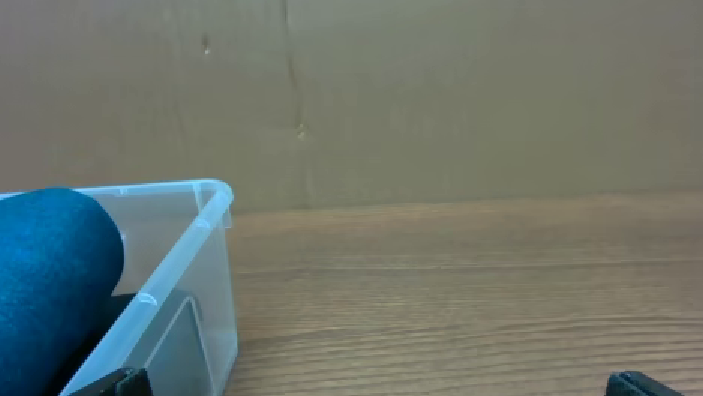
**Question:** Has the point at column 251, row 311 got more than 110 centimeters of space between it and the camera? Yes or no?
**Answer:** No.

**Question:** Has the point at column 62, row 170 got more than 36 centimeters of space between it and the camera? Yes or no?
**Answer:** Yes.

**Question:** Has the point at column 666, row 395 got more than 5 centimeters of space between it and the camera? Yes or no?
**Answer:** Yes.

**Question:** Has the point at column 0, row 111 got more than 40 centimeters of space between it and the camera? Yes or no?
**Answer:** Yes.

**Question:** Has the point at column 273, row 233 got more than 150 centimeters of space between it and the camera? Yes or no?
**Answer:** No.

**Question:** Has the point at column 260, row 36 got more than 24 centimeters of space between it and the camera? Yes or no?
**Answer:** Yes.

